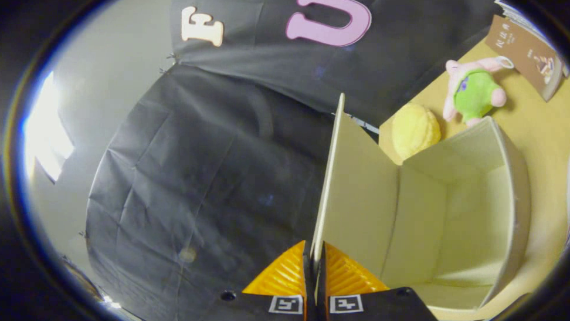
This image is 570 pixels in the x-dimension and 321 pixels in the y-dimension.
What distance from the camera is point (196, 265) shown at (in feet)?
1.888

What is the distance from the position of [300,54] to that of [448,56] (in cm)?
62.8

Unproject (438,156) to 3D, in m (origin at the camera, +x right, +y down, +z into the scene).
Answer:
(0.258, -0.010, 0.252)

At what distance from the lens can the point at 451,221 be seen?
0.260 meters

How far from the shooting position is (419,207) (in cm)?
26.0

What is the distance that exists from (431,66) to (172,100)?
1219 mm

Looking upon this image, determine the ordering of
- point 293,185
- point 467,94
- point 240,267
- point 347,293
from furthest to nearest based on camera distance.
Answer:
point 293,185
point 240,267
point 467,94
point 347,293

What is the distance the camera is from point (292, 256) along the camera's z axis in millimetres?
114

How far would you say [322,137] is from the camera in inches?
34.95

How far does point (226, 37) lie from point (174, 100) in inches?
17.94

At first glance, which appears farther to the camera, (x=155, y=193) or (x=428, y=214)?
(x=155, y=193)

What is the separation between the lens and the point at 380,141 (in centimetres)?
80.7

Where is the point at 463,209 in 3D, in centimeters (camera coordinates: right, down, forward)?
(34.5, 11.0, 24.3)

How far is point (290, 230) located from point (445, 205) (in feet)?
1.803

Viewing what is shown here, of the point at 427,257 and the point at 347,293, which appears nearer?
the point at 347,293

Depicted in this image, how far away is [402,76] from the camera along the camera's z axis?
0.616 metres

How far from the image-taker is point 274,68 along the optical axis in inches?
33.72

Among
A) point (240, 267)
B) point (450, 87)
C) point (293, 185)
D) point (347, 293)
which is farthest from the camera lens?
point (293, 185)

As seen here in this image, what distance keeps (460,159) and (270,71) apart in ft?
3.000

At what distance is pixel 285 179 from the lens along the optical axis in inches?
30.44

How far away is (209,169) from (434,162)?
2.442ft

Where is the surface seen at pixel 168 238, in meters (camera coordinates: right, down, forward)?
(-0.477, 0.337, 0.600)

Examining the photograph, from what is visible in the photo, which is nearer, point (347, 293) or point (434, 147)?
point (347, 293)
